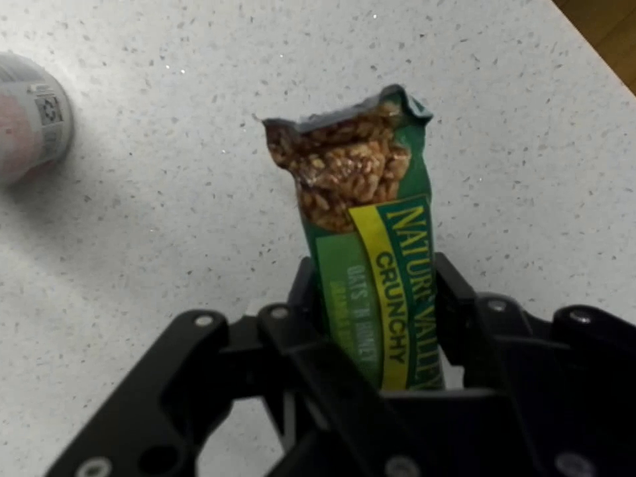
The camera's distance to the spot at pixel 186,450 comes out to 8.0 centimetres.
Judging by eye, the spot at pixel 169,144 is 23.4 centimetres from the camera.
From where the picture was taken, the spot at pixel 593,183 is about 25.3 centimetres away.
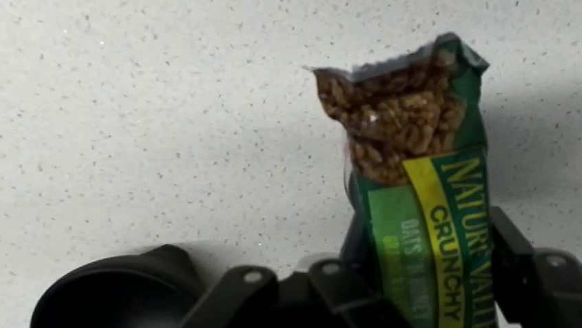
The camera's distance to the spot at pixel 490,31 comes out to 30.2 centimetres.
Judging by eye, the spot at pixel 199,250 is 36.9 centimetres from the camera.
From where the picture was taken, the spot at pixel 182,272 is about 33.6 centimetres away.
